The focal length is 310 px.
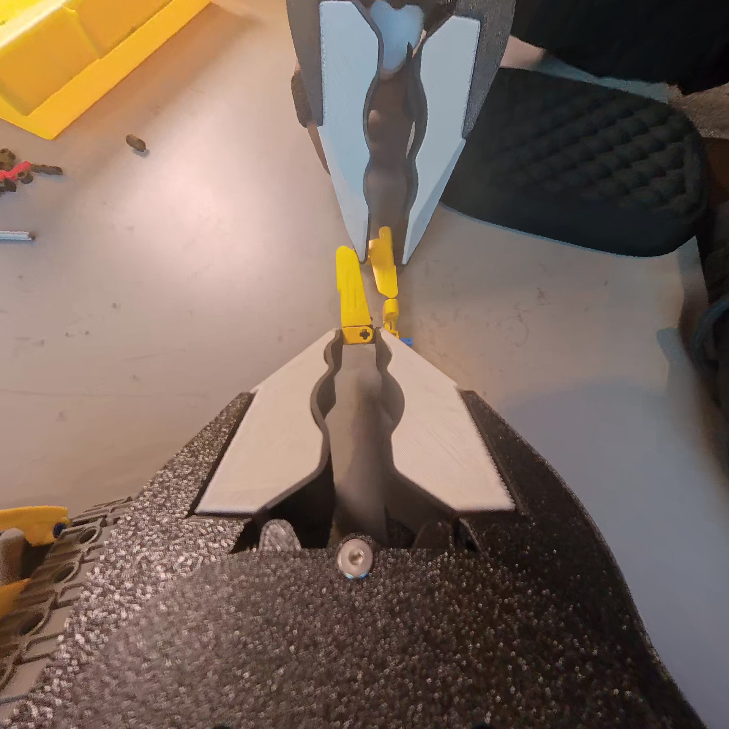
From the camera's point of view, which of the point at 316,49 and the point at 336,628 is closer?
the point at 336,628

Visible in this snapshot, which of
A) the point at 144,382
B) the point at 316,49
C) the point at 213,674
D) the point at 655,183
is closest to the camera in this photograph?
the point at 213,674

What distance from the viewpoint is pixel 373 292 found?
183mm

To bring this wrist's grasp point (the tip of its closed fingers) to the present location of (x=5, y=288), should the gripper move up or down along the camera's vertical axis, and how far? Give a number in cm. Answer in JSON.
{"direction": "up", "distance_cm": 2.9}

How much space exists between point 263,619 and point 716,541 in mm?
216

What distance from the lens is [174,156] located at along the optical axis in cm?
20.8

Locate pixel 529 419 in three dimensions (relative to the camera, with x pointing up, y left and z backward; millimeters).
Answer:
(-29, -88, -163)

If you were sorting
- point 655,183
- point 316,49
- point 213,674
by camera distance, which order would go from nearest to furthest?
point 213,674 < point 316,49 < point 655,183

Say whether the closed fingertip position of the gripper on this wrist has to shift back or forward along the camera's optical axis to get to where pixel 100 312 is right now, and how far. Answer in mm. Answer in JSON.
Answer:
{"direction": "forward", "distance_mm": 20}

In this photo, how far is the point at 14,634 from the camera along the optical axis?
78 mm

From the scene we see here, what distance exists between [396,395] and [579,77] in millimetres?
322

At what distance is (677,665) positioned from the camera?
0.132m

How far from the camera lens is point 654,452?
0.160 metres

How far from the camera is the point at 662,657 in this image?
0.133 meters

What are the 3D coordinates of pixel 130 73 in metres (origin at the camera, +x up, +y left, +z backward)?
(0.220, 0.176, -0.231)

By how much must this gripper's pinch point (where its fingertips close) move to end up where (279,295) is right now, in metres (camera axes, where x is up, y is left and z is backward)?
(0.026, 0.050, -0.028)

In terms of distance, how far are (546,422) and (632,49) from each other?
0.935 ft

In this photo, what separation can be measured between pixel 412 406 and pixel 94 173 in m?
0.261

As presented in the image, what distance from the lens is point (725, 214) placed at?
0.641 feet

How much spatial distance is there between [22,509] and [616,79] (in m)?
0.431

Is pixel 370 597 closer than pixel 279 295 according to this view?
Yes

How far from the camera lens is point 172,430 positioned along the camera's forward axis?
0.509ft

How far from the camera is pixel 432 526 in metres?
0.060

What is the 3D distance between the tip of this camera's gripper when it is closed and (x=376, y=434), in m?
0.051

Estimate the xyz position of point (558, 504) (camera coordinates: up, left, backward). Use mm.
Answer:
(-30, -41, -65)

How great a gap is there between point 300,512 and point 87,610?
0.120 feet
